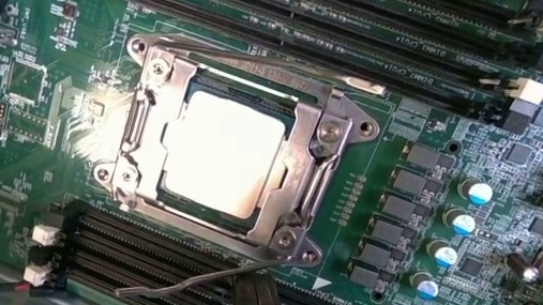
**Question:** What's the actual width across the cpu? Roughly is fine.
**Answer:** Approx. 4cm.

**Question:** In this picture, how far from the camera is the green motherboard? Roughly is fine.
**Answer:** Approx. 18cm.

